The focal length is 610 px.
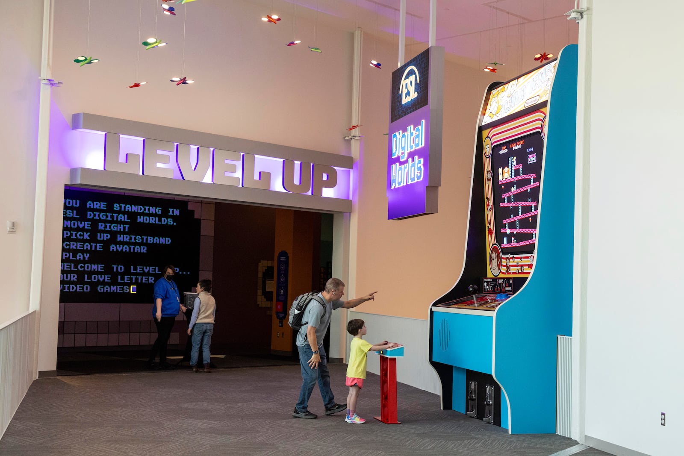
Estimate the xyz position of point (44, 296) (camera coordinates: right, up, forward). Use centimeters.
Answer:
(-344, -79, 700)

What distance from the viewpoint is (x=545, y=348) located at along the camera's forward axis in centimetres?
498

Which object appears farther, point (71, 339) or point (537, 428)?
point (71, 339)

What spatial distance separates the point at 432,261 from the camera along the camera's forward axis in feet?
32.4

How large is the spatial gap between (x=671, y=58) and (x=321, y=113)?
5.56m

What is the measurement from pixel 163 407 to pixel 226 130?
4020 mm

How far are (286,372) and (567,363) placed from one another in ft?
13.4

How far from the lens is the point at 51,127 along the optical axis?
7.04 m

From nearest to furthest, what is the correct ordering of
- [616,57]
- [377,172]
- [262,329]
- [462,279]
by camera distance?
[616,57], [462,279], [377,172], [262,329]

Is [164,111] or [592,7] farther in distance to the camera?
[164,111]

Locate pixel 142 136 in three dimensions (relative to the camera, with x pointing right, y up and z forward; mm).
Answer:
(-2487, 1138, 7547)

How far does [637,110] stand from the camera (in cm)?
438

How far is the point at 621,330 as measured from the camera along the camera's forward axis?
439 centimetres

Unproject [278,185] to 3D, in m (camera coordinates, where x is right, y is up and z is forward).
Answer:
(-0.90, 0.60, 8.56)

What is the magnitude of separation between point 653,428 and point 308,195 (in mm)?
5602

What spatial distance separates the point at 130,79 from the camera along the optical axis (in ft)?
25.1

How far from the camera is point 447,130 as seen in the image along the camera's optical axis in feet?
33.3

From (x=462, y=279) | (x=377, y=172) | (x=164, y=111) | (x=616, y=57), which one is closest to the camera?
(x=616, y=57)

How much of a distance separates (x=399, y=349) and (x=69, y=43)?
17.6 ft

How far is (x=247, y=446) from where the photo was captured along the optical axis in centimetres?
432

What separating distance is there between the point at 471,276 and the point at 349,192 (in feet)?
11.9

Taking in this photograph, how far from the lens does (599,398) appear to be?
455cm
